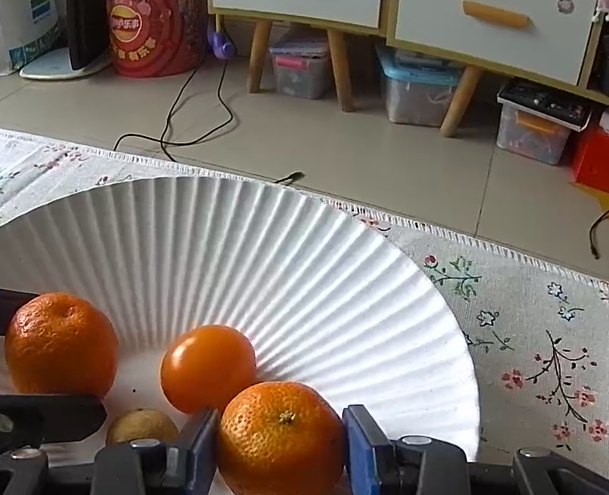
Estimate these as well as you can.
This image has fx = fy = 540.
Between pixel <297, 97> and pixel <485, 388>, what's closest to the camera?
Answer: pixel <485, 388>
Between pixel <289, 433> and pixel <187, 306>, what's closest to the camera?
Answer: pixel <289, 433>
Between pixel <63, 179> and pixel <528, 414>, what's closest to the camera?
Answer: pixel <528, 414>
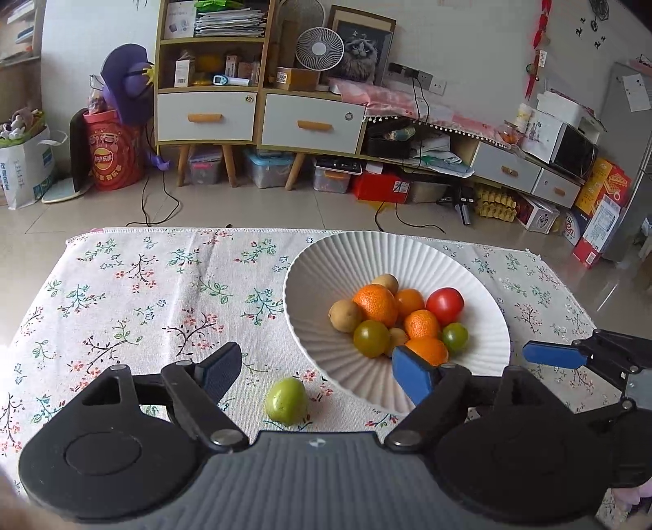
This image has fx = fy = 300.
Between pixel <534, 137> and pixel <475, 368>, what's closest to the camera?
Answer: pixel <475, 368>
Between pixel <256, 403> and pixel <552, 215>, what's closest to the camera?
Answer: pixel <256, 403>
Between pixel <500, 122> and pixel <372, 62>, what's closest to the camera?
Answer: pixel <372, 62>
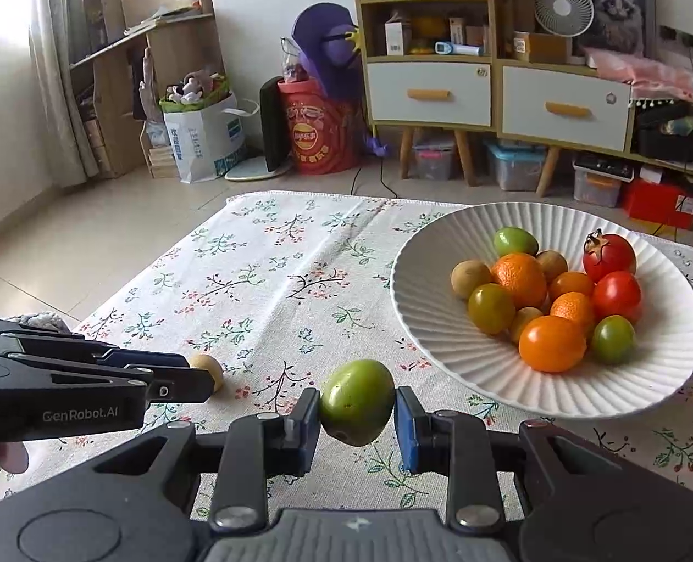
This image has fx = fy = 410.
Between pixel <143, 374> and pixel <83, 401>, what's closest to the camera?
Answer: pixel <83, 401>
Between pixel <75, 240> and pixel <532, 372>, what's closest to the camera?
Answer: pixel <532, 372>
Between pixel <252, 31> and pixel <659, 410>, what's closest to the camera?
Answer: pixel <659, 410>
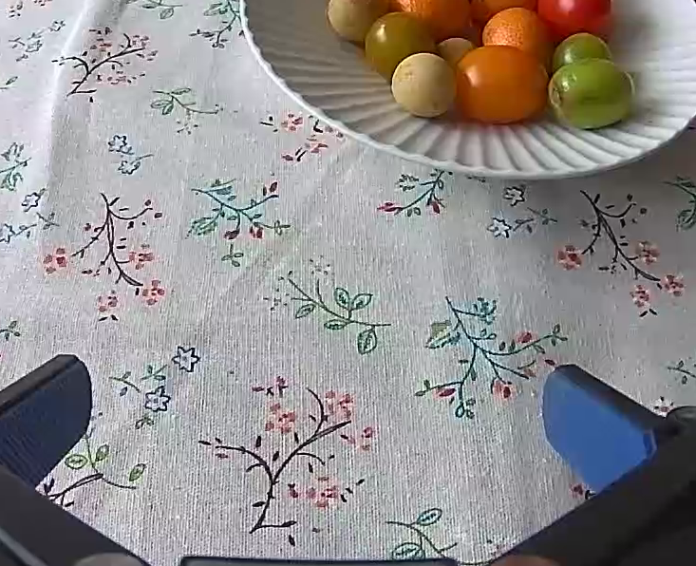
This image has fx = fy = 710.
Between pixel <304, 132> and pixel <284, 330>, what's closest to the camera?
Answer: pixel <284, 330>
